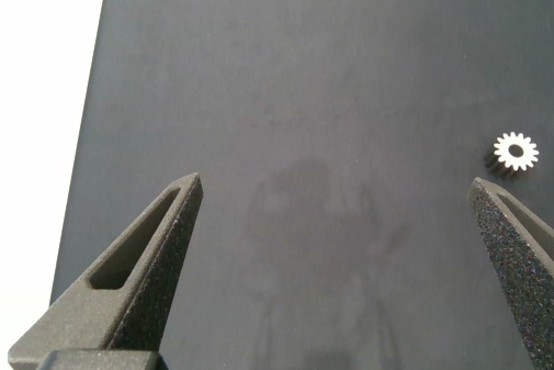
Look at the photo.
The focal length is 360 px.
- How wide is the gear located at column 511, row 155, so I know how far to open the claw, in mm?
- 39 mm.
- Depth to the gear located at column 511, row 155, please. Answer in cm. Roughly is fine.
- 36 cm.
